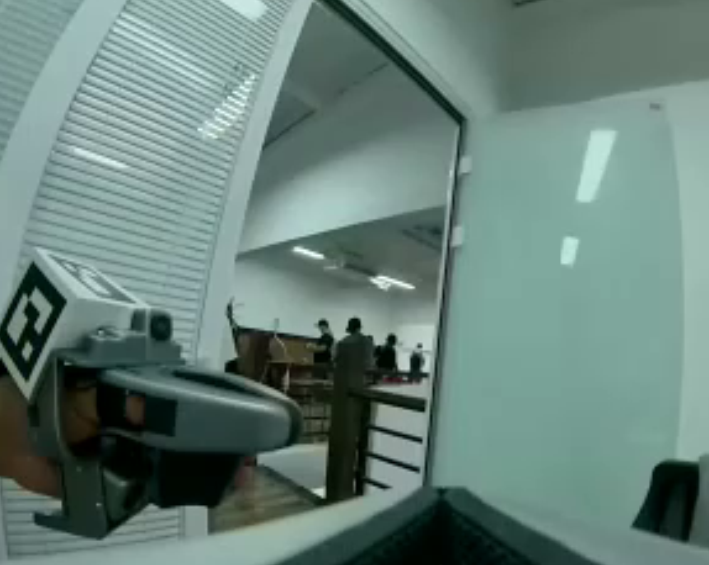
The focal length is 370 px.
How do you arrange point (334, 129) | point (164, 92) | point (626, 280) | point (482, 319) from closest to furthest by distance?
point (164, 92) → point (626, 280) → point (482, 319) → point (334, 129)

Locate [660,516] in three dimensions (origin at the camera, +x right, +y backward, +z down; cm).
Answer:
(41.9, -36.0, 34.3)

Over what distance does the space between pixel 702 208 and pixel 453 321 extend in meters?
1.25

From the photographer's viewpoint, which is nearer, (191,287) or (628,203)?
(191,287)

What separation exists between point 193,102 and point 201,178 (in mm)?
215

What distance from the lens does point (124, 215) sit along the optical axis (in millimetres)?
874

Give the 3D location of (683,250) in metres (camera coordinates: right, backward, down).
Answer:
(1.335, -1.162, -0.150)

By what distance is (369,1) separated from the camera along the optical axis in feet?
4.49

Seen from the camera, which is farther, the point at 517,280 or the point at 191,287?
the point at 517,280

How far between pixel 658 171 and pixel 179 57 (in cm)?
180.6

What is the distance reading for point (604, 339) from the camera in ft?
4.17

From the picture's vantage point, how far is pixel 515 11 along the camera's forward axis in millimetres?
2342

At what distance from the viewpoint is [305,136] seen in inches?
169.92

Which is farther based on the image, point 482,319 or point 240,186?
point 482,319

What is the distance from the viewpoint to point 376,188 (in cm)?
320.3

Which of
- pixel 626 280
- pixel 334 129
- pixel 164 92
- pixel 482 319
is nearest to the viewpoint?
pixel 164 92

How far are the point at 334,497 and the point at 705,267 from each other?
2816mm

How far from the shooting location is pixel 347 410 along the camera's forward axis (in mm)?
2758

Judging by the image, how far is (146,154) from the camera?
0.91 metres

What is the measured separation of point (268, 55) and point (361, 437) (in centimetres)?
245.2

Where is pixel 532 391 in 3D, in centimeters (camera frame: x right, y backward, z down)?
(73.5, -140.8, 46.4)

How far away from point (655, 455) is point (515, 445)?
22.96 inches

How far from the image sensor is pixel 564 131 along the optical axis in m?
1.54
